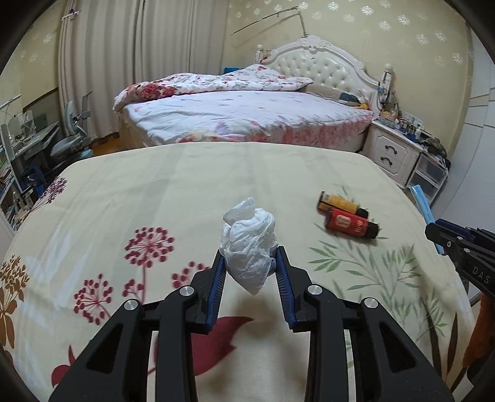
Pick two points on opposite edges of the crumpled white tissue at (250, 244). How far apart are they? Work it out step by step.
Real size ≈ 3.2 cm
Opposite edges: (220, 241), (275, 248)
Apparent size = √((275 − 220)² + (248 − 241)²) = 55 px
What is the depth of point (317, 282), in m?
0.16
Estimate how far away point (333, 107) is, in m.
1.13
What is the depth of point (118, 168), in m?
0.28
